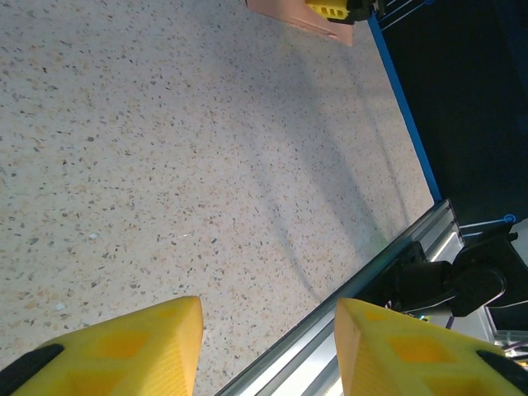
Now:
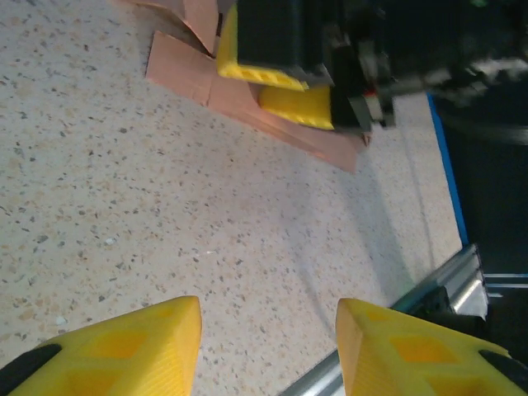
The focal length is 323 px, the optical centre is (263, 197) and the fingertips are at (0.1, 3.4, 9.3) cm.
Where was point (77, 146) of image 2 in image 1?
[51, 158]
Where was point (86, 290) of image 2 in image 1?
[79, 279]
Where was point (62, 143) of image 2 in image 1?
[37, 157]
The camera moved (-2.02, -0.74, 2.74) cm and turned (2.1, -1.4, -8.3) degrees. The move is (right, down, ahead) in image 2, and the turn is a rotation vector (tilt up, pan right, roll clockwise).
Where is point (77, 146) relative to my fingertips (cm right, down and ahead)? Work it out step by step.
Same point in image 1: (51, 158)
Lens distortion: small
Corrected for the turn = (51, 158) rotated by (-2.1, 1.4, 8.3) degrees = (70, 141)
Disparity in x = 70 - 77 = -7 px, too small to triangulate
Estimated depth ≈ 16.4 cm
Right of the camera ≈ -9.6 cm
Down from the camera ≈ -2.6 cm
From the fingertips = (right, down, depth) - fingertips = (-9.6, -2.6, 16.4) - (0.1, 3.4, 9.3) = (-9.7, -6.0, 7.1) cm
Would closing now pinch that exact spot? no
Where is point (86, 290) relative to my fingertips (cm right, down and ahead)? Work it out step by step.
Same point in image 1: (79, 279)
Lens distortion: small
Corrected for the turn = (79, 279) rotated by (-2.1, 1.4, 8.3) degrees = (77, 264)
Disparity in y = 264 - 290 = -26 px
Pixels from centre = 264 - 197 = 67 px
Depth = (focal length × move down - pixels from centre × move ahead) / disparity = (323 × (-0.74) - 67 × 2.74) / (-26) = (-239.02 - 183.58) / (-26) = -422.6 / (-26) = 16.3 cm
Right of the camera ≈ -9.1 cm
Down from the camera ≈ 4.8 cm
From the fingertips = (right, down, depth) - fingertips = (-9.1, 4.8, 16.3) - (0.1, 3.4, 9.3) = (-9.2, 1.4, 7.0) cm
Would closing now pinch that exact spot? no
